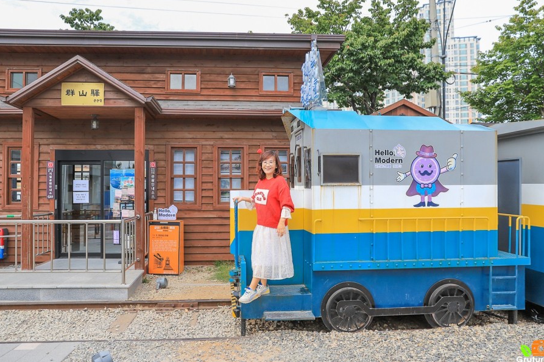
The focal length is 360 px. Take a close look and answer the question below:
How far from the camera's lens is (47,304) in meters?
5.51

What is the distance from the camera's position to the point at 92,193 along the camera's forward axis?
784 cm

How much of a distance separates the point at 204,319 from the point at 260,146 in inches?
164

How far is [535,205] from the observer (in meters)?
5.11

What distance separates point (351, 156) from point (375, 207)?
71 centimetres

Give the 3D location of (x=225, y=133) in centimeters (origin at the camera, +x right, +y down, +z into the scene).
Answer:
(-106, -108, 820)

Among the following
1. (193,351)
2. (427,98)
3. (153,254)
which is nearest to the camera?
(193,351)

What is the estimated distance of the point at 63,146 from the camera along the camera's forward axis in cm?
776

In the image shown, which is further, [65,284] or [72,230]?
[72,230]

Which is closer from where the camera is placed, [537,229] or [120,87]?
[537,229]

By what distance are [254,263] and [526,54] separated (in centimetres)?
1514

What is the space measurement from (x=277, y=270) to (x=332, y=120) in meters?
2.00

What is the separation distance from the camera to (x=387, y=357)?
384cm

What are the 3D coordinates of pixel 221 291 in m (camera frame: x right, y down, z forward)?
(-0.88, 1.91, 6.28)

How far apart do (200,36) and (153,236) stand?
4.40m

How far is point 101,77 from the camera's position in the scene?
6398 mm

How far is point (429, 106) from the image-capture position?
14.1 m

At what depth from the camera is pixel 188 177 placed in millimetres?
8150

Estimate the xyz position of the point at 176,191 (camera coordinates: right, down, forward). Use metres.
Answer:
(-2.17, 0.25, 8.15)

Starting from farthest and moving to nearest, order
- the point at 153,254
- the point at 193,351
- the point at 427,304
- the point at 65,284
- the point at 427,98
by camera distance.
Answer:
the point at 427,98
the point at 153,254
the point at 65,284
the point at 427,304
the point at 193,351

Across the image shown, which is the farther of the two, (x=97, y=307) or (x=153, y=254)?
(x=153, y=254)

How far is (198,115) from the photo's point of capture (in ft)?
25.6

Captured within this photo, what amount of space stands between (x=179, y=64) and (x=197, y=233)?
390 centimetres
